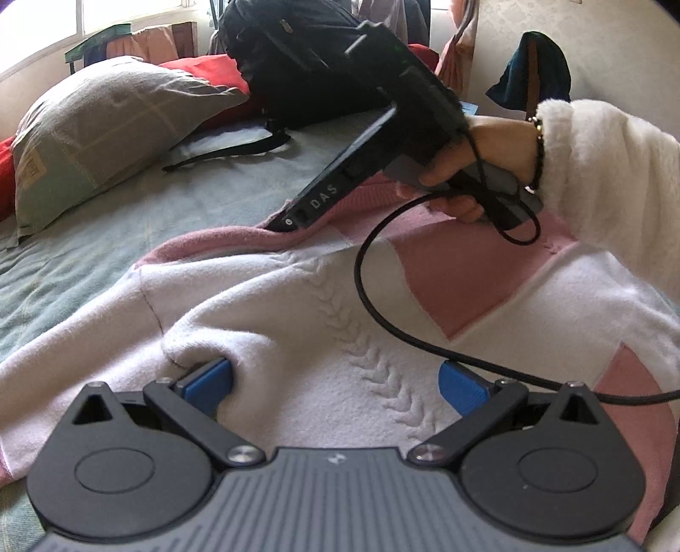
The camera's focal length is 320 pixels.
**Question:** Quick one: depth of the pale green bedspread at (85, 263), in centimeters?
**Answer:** 25.3 centimeters

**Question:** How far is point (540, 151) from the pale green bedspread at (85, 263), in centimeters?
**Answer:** 43.1 centimeters

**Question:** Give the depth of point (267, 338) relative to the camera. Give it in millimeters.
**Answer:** 174 millimeters

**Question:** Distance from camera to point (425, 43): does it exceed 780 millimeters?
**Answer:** Yep

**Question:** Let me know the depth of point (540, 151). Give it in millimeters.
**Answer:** 192 millimeters

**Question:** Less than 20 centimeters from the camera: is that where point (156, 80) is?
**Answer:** Nope

